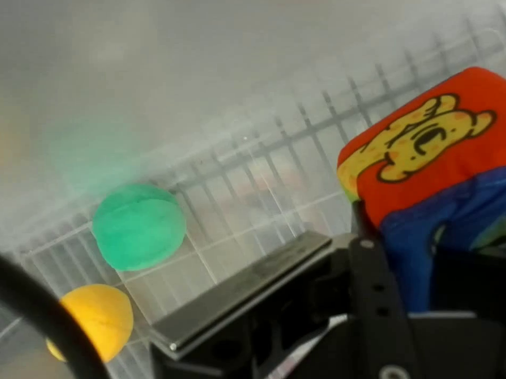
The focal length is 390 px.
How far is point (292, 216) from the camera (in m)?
0.305
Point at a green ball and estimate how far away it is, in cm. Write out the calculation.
Location: (139, 220)
Edges: (121, 187), (155, 263)
Size in the image = √((155 - 121)² + (263 - 187)²) = 83 px
True size ≈ 6.0 cm
Depth = focal length · true size / size in the image = 390 · 6.0 / 83 = 28.2 cm
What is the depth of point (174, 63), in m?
0.287
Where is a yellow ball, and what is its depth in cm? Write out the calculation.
Location: (97, 303)
Edges: (84, 286), (125, 343)
Size in the image = √((125 - 84)² + (343 - 286)²) = 70 px
True size ≈ 6.0 cm
Depth = focal length · true size / size in the image = 390 · 6.0 / 70 = 33.4 cm
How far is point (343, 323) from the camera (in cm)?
9.5
